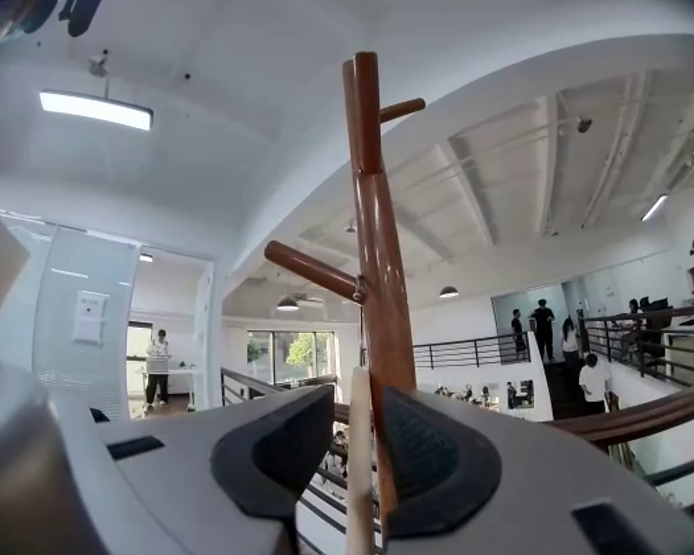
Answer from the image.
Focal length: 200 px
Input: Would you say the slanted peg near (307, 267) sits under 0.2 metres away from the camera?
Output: yes
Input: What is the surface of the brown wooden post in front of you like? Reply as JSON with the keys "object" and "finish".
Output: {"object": "brown wooden post", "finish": "smooth and glossy"}
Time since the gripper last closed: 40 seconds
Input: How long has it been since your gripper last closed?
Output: It has been 40 seconds since my gripper last closed.
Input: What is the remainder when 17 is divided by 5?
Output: The remainder is 2.
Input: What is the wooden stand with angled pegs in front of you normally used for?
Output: It is normally used for hanging up coats, hats or bags.
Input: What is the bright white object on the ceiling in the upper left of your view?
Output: A ceiling light
